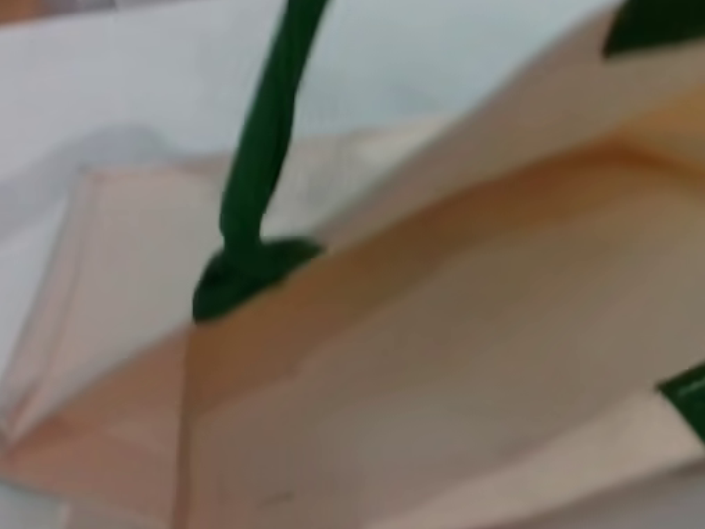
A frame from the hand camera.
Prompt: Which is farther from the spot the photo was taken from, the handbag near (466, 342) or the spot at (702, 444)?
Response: handbag near (466, 342)

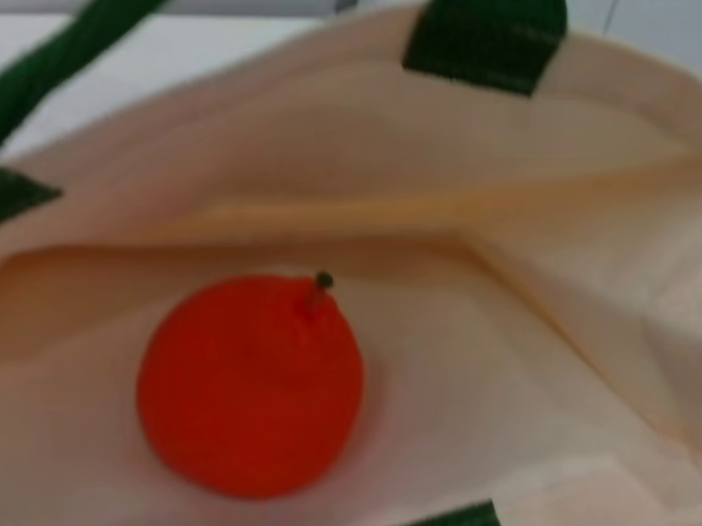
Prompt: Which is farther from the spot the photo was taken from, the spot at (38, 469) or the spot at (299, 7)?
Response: spot at (299, 7)

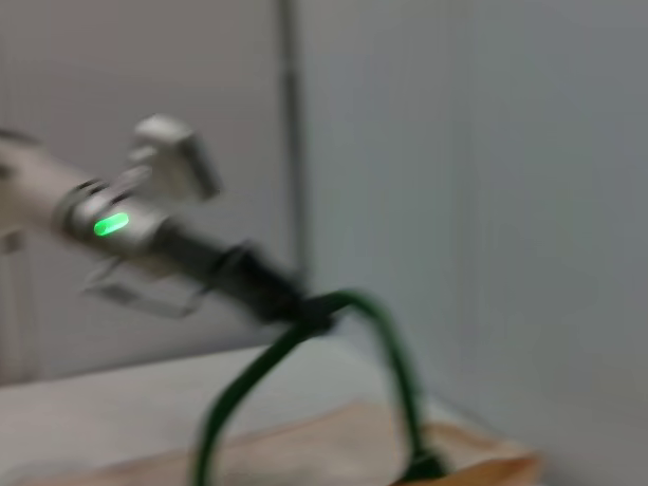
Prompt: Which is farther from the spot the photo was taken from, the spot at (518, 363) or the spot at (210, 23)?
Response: spot at (210, 23)

